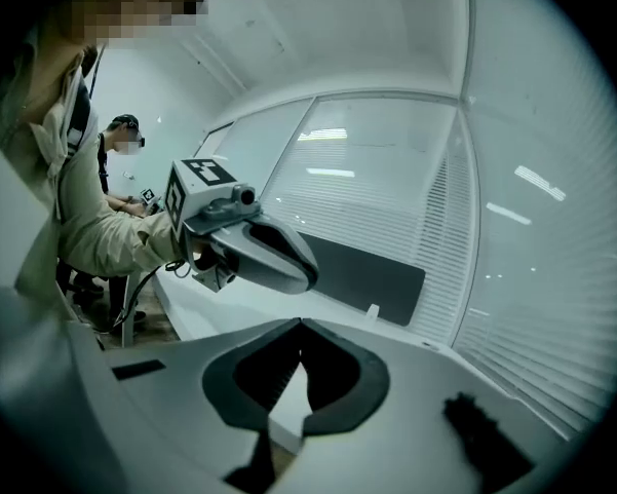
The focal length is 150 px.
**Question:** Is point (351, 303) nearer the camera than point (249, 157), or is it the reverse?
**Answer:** point (351, 303)

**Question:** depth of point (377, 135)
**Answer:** 32.1 inches

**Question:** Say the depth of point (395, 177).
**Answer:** 28.5 inches

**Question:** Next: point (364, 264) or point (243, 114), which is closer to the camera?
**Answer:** point (364, 264)

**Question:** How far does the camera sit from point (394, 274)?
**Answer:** 24.1 inches

